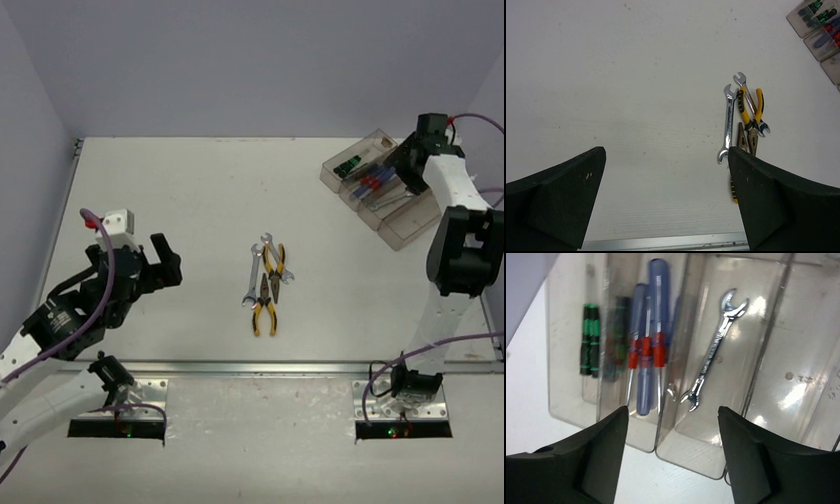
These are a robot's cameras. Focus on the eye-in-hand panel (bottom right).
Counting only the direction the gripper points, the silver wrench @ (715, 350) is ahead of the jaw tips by 10.7 centimetres.
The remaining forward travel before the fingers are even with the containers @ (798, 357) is 8.1 centimetres.
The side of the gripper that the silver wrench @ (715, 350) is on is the right.
